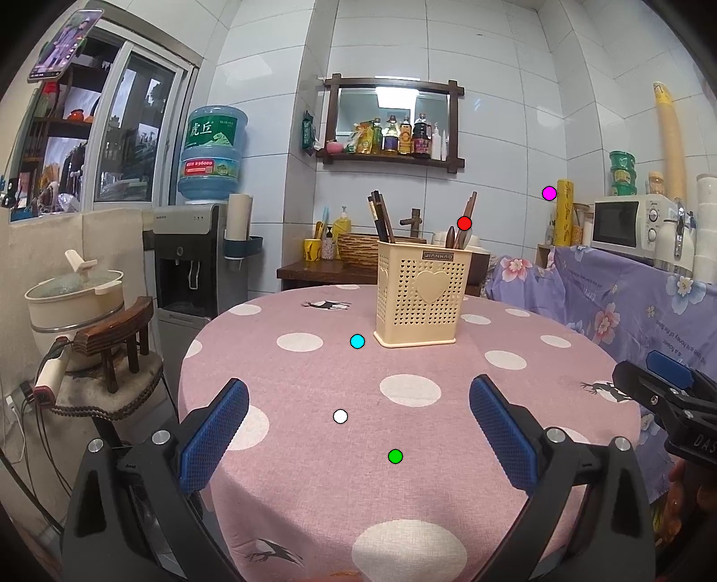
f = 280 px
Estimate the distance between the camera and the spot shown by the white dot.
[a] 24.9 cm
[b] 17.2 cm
[a] 24.9 cm
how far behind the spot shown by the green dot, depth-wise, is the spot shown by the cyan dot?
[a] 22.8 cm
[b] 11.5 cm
[a] 22.8 cm
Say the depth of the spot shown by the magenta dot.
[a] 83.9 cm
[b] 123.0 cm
[b] 123.0 cm
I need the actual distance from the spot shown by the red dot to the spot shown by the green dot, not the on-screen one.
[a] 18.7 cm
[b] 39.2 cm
[b] 39.2 cm
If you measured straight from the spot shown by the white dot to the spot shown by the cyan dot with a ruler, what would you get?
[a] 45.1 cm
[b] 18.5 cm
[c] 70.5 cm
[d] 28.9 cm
[b] 18.5 cm
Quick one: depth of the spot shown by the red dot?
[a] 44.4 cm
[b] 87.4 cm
[a] 44.4 cm
